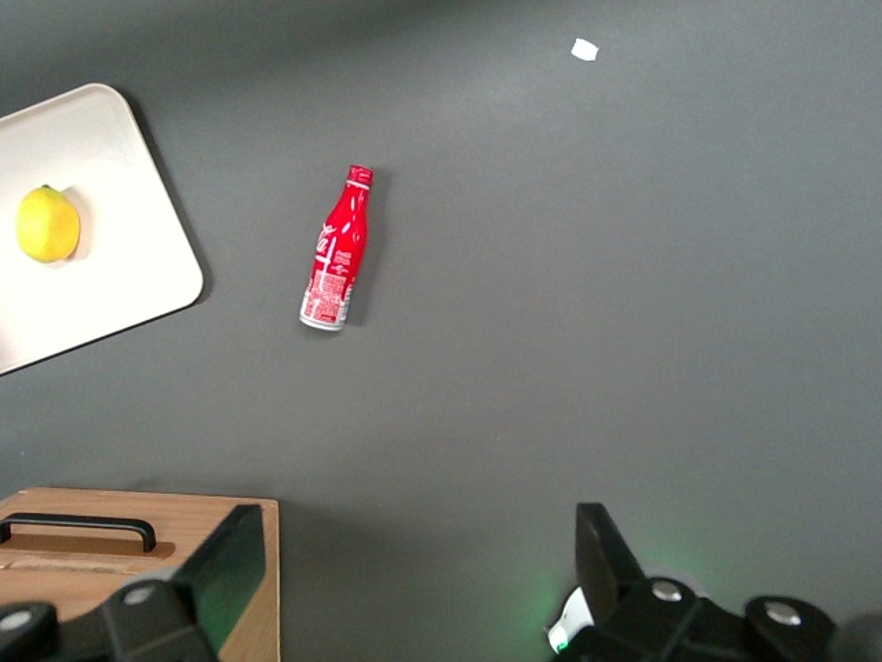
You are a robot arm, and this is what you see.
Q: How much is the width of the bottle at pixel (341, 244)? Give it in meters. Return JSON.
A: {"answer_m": 0.052}
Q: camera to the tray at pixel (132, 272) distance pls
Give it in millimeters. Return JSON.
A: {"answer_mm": 629}
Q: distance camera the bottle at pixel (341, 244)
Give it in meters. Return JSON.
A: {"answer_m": 0.592}
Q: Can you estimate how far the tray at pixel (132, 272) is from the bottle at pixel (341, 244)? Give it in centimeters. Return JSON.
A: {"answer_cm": 26.0}
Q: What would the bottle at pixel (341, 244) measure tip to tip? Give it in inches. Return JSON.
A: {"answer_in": 7.3}
